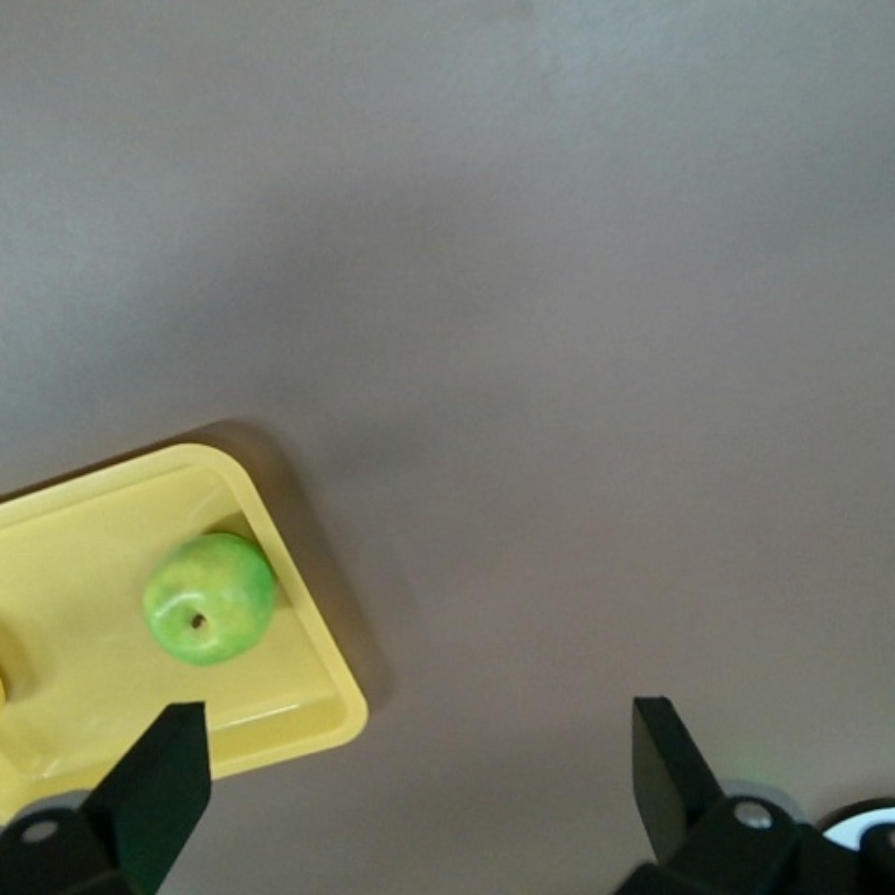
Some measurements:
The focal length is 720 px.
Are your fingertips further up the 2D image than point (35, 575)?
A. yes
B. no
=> B
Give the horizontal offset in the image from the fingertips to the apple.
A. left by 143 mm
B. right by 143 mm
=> A
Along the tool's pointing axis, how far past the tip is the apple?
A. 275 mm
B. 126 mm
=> A
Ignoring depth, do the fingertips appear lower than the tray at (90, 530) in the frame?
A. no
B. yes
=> B
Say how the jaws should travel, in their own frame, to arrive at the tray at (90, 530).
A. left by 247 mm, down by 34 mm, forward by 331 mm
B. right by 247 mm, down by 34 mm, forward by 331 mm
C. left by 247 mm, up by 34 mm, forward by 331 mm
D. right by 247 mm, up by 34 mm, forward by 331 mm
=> A
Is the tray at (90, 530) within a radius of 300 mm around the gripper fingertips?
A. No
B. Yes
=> A
